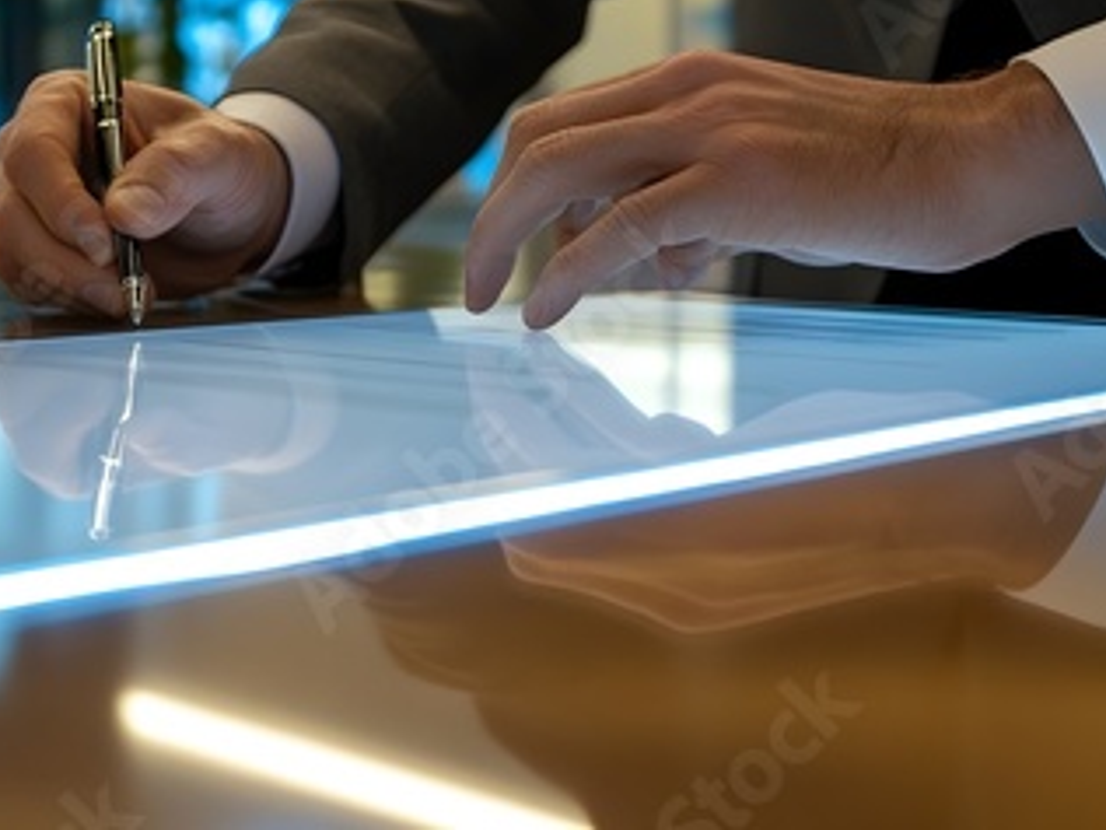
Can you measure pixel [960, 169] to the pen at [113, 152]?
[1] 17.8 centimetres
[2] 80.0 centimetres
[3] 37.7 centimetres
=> 3
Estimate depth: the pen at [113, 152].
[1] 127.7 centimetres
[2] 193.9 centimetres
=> 1
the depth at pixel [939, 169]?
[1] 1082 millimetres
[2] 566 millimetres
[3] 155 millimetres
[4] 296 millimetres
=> 1
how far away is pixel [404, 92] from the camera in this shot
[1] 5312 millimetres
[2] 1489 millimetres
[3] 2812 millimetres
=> 2
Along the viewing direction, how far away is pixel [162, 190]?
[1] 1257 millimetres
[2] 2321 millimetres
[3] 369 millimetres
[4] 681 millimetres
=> 1
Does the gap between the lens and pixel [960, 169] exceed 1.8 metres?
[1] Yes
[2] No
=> 2
